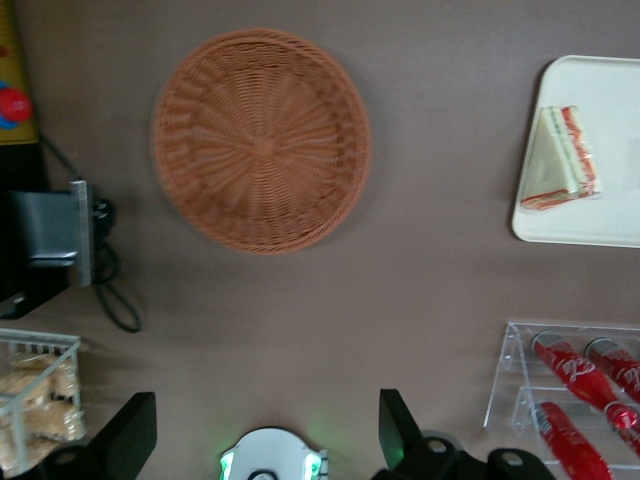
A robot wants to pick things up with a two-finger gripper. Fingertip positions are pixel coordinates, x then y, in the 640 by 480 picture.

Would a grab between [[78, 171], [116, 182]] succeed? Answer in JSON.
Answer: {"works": false, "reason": "off_balance"}

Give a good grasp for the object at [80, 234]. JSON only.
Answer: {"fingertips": [[73, 227], [114, 234]]}

